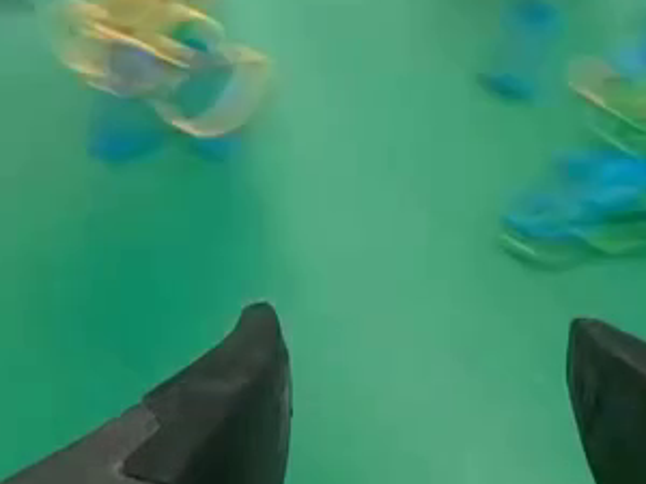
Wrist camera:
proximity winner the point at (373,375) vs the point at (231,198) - The point at (373,375)
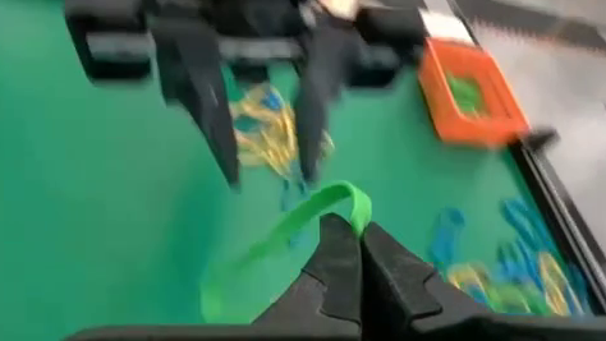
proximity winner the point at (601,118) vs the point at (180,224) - The point at (180,224)
